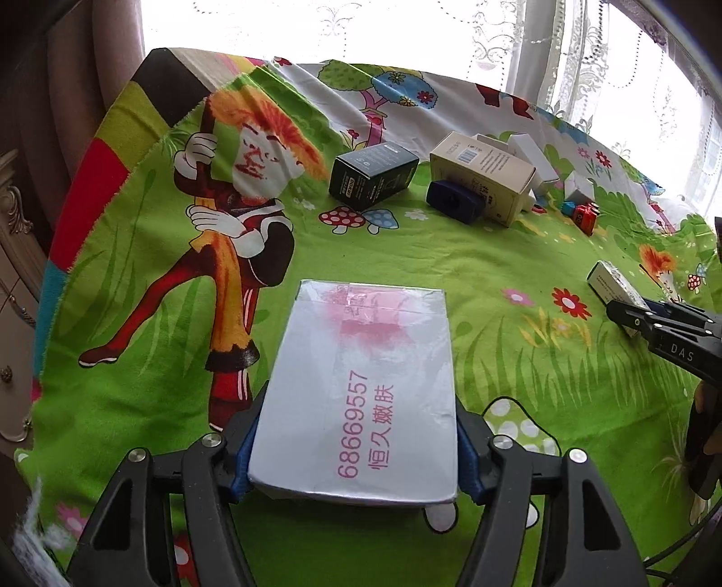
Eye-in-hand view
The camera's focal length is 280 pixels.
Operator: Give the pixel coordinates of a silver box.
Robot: (361, 388)
